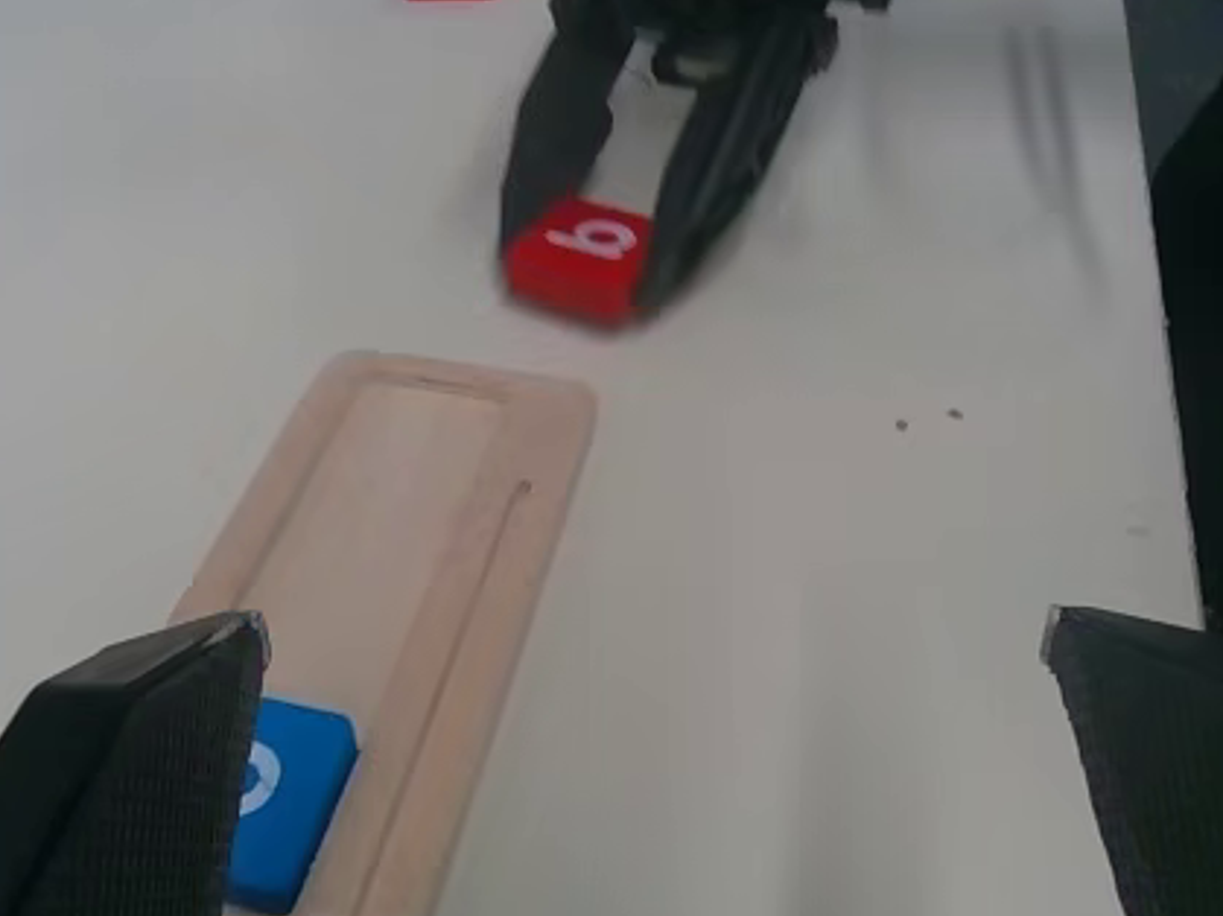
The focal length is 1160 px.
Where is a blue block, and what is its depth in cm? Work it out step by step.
Pixel: (305, 757)
Edge pixels: (271, 911), (312, 708)
Apparent size = √((312 − 271)² + (911 − 708)²) = 207 px
Physical size ≈ 3.2 cm
Depth = focal length × physical size / apparent size = 1160 × 3.2 / 207 = 17.9 cm
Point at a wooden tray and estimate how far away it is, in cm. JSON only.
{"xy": [401, 517], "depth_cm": 21.8}
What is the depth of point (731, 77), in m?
0.265
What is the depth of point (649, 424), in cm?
24.0
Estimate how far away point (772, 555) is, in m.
0.215
